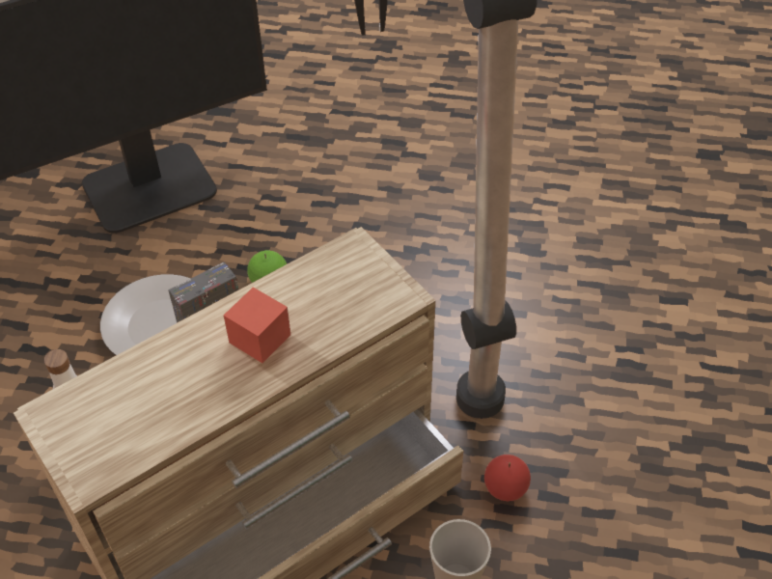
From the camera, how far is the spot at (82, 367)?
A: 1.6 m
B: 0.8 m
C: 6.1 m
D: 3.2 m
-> A
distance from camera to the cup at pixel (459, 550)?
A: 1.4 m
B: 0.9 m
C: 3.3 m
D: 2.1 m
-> A
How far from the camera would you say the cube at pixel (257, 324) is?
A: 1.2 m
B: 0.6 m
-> A
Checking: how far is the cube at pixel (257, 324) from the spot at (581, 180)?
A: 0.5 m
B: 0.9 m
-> B
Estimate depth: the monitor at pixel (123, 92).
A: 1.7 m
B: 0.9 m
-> A
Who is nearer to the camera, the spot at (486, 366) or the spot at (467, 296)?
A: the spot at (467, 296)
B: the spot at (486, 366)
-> B
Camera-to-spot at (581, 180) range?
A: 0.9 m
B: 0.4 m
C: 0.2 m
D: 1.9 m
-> D
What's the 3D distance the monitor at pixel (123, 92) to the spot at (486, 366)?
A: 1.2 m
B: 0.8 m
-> B
